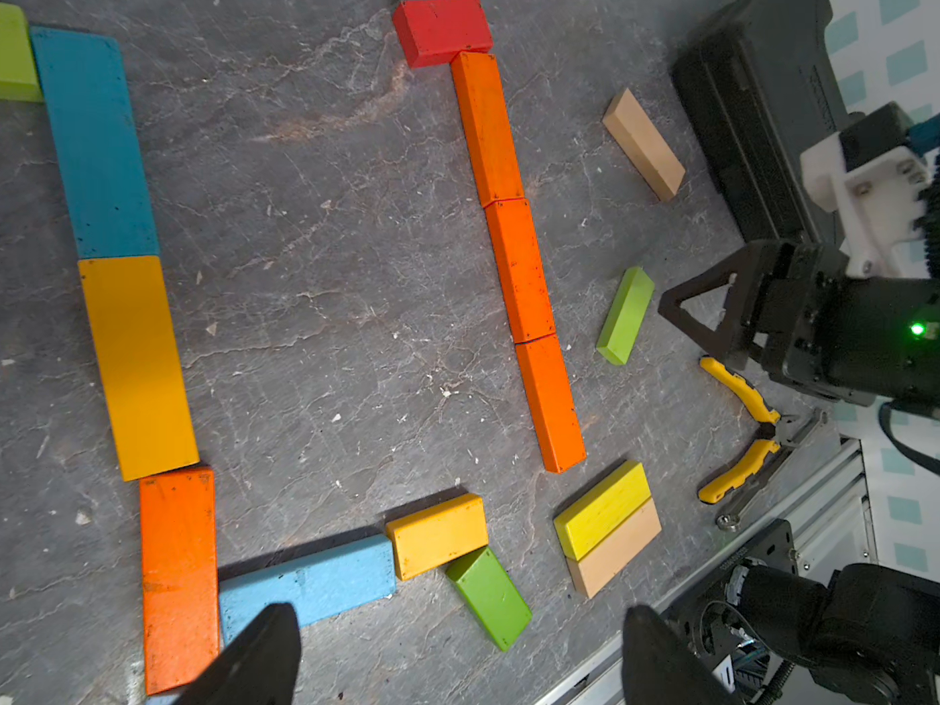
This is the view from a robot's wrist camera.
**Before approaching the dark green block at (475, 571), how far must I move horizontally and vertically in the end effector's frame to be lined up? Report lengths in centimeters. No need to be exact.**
right 1 / down 14

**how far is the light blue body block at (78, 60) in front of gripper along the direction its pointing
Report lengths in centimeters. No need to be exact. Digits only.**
16

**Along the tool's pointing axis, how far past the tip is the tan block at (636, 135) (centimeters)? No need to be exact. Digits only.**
35

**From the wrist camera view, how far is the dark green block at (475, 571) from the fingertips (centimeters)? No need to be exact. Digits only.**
19

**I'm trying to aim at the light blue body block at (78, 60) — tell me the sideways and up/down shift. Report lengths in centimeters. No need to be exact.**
left 16 / up 11

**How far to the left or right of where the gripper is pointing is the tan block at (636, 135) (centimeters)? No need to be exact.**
right 15

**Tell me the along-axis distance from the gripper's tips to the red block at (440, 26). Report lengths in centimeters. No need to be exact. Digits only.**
28

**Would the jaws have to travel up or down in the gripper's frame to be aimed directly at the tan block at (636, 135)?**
up

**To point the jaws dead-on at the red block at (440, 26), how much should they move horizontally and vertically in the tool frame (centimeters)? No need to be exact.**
left 1 / up 14

